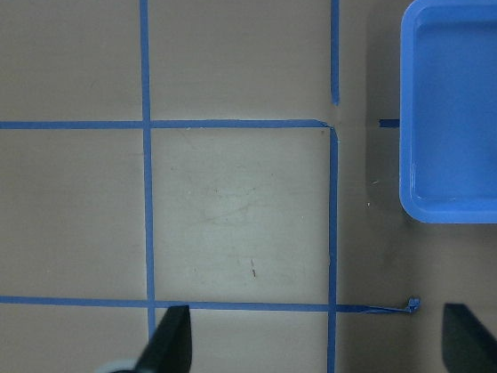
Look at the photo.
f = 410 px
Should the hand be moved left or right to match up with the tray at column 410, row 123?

Right

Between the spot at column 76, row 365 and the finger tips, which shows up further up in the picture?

The finger tips

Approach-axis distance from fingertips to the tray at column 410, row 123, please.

0.335 m

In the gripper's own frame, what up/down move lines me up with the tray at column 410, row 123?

Up: 0.065 m

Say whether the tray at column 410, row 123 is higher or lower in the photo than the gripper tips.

Higher

